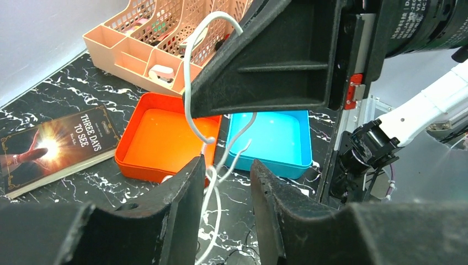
Q1. Looking at the image, is the shallow orange plastic tray at <160, 143> situated on the gripper's left or right?
A1. Aligning the TCP with the shallow orange plastic tray at <160, 143> requires a shift to the left.

Q2. 10 centimeters forward along the gripper axis — would that still leave it short of the shallow orange plastic tray at <160, 143>? Reply YES or NO.
A2. YES.

